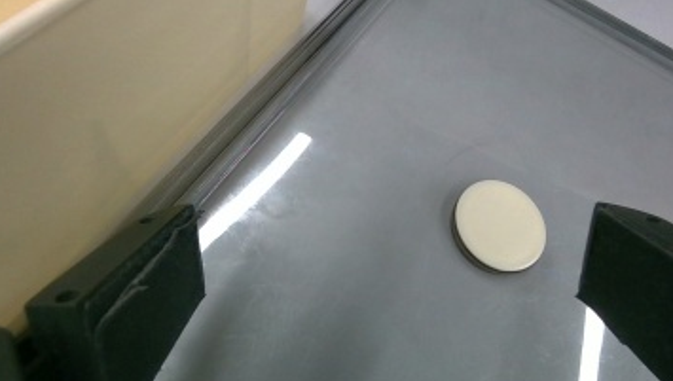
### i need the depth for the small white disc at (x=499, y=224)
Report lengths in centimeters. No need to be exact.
15 centimeters from the camera.

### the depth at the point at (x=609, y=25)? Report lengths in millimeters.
Depth: 215 millimeters.

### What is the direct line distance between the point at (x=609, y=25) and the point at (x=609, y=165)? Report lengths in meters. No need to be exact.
They're about 0.09 meters apart.

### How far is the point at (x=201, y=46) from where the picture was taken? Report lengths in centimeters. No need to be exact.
11 centimeters.

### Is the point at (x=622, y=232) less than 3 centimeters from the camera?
no

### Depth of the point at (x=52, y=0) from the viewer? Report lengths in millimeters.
That's 69 millimeters.

